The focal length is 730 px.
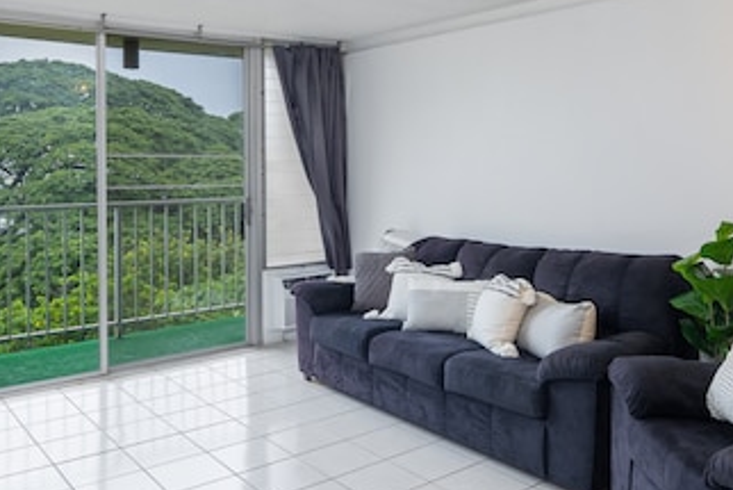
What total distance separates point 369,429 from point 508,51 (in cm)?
237

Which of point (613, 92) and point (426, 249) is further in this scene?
point (426, 249)

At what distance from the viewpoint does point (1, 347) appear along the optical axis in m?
5.22

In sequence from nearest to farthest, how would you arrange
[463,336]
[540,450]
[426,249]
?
[540,450] → [463,336] → [426,249]

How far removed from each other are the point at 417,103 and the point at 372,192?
0.79 meters

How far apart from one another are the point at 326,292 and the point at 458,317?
1019mm

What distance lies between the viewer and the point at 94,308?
5178 mm

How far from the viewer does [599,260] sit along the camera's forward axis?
3675 mm

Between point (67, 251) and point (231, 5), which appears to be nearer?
point (231, 5)

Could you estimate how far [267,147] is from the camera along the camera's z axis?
546cm

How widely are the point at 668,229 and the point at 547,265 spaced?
0.62 metres

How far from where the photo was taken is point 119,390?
4.48 metres

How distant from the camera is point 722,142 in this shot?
346 centimetres

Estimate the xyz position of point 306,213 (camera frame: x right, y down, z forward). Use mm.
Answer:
(-464, -233, 5662)

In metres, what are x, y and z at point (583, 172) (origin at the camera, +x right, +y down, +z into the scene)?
(1.20, -0.39, 4.06)

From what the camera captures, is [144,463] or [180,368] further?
[180,368]

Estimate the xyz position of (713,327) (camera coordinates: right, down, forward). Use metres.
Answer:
(1.53, 0.37, 3.19)

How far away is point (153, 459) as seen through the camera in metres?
3.37

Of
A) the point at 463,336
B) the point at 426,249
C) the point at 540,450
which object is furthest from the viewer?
the point at 426,249

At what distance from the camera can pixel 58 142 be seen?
5.37 m

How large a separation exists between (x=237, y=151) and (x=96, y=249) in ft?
4.56

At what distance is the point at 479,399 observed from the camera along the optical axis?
10.8 feet

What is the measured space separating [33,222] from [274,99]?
193 cm
